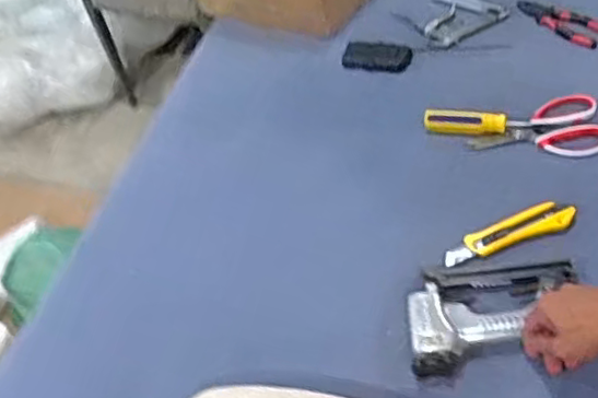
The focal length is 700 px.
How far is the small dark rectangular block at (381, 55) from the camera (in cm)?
108.9
